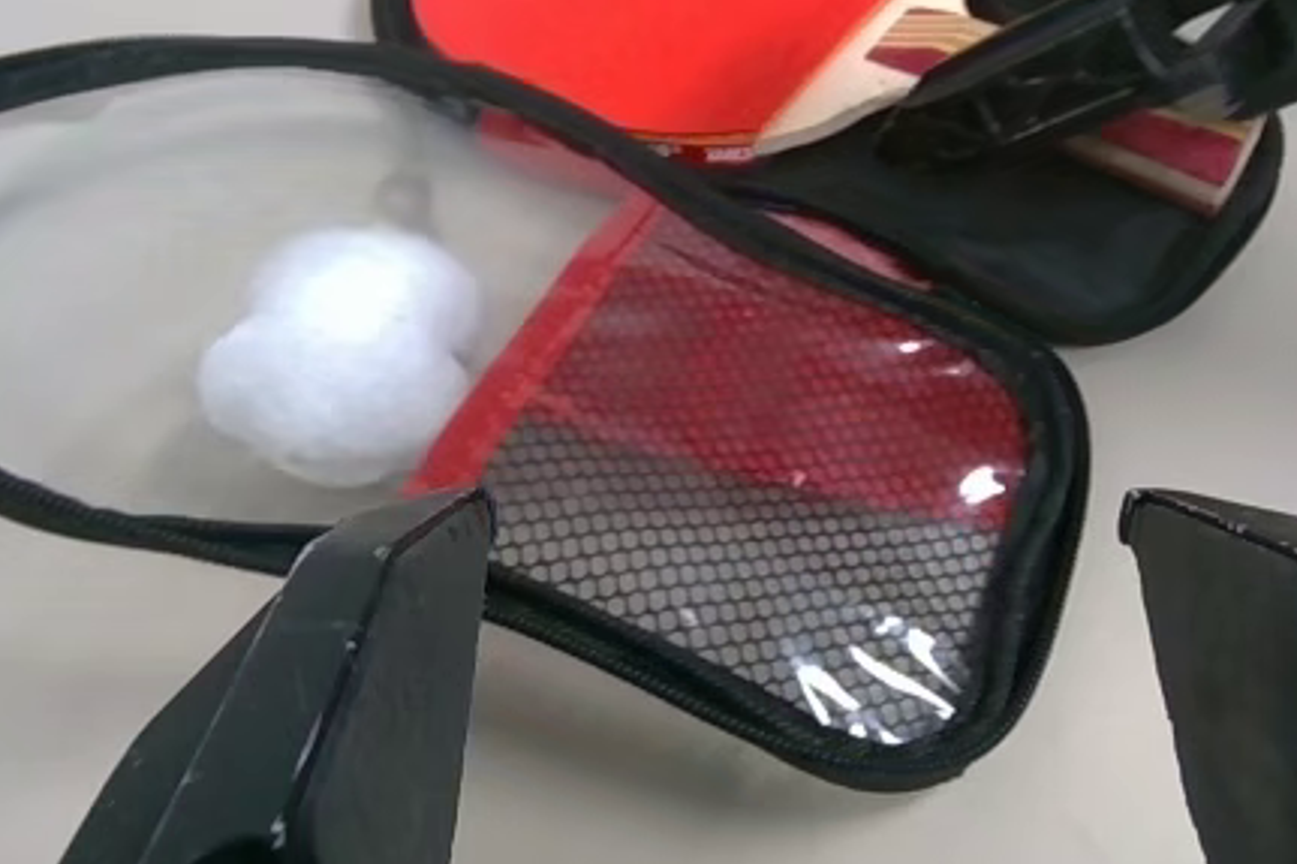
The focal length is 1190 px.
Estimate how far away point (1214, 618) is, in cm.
8.9
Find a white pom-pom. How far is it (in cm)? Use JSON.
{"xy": [338, 377], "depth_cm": 23.0}
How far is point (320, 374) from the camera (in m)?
0.229
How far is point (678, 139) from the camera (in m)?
0.300
